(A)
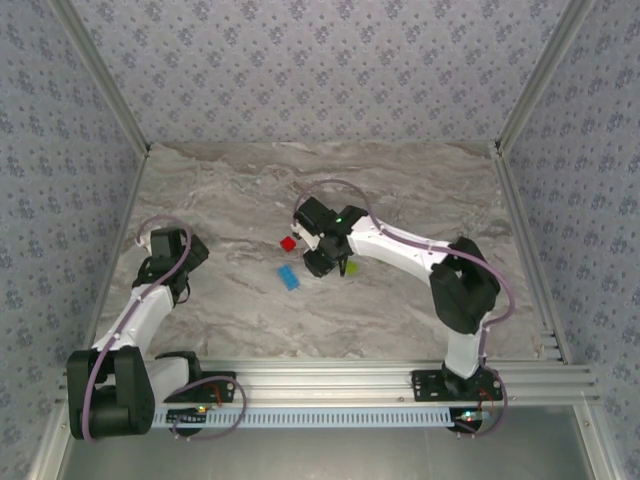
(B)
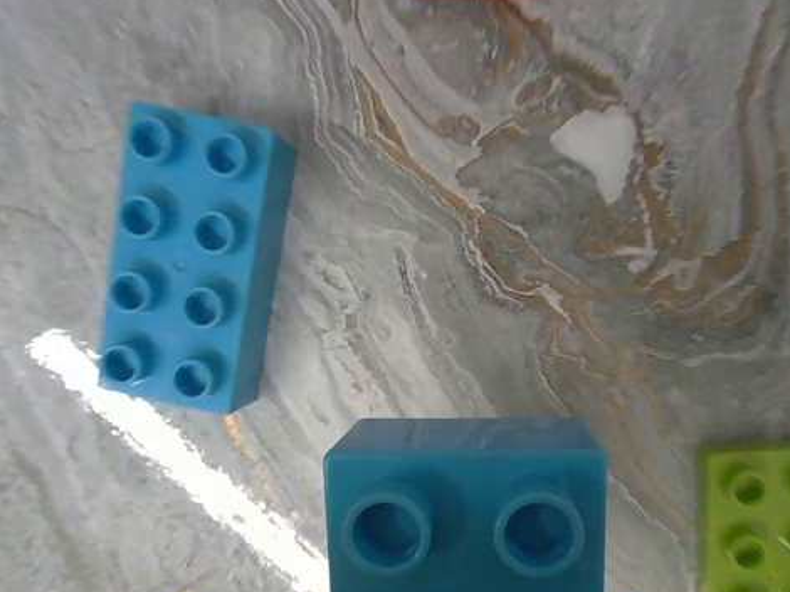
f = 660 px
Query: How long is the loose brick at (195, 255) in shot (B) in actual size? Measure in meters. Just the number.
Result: 0.062
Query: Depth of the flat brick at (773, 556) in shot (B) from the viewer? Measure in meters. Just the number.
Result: 0.160
